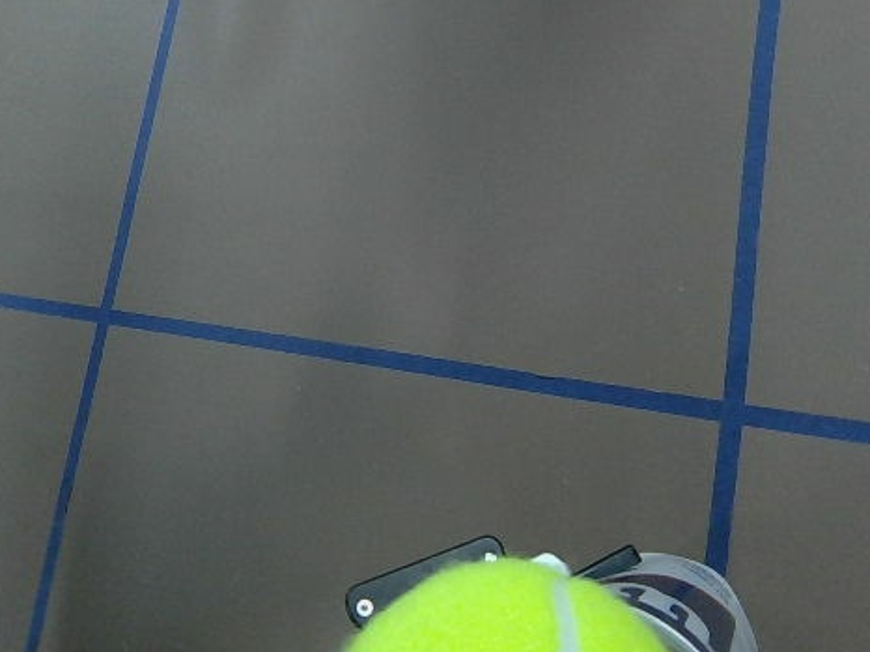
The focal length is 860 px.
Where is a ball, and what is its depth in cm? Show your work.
Position in the image: (506, 636)
Opposite edges: (359, 635), (654, 635)
Size in the image = 654 - 359 = 295 px
Real size ≈ 5.1 cm
Depth = focal length · real size / size in the image = 860 · 5.1 / 295 = 14.9 cm
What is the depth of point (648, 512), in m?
0.420
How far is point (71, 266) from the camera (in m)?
0.599
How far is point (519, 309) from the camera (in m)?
0.466
